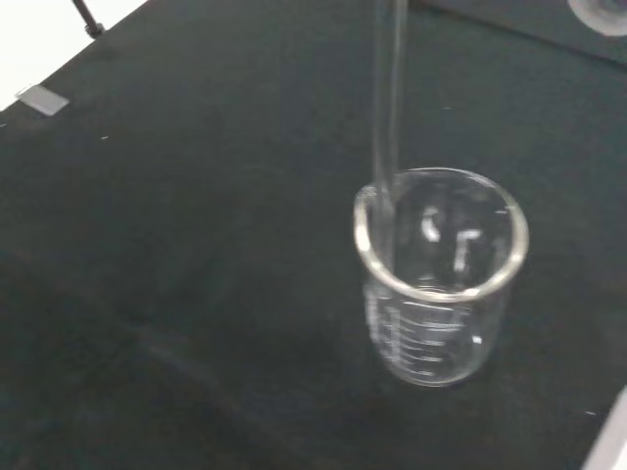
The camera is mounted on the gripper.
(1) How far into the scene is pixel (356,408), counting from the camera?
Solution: Close to 12.1 inches.
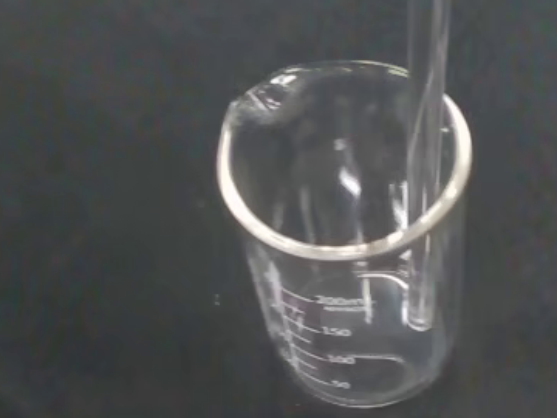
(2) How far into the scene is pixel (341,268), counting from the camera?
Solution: Close to 9.6 inches.
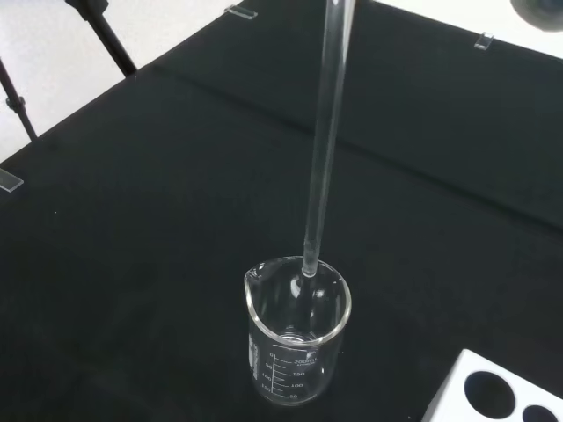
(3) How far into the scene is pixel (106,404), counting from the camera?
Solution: Close to 15.3 inches.
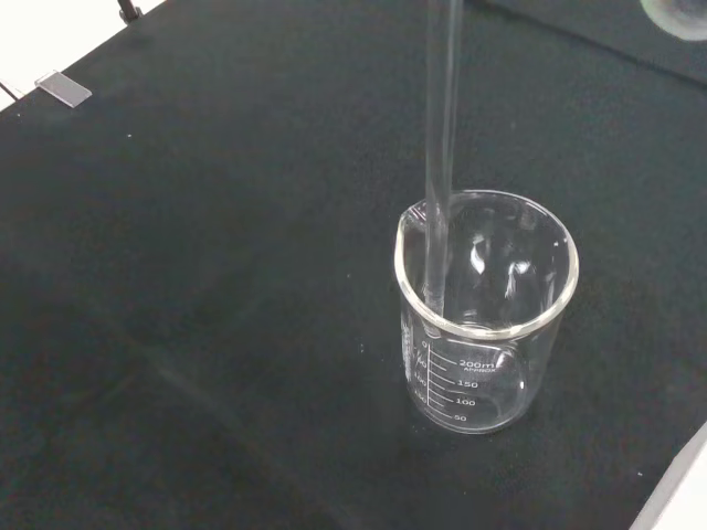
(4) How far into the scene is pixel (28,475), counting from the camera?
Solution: Close to 12.5 inches.
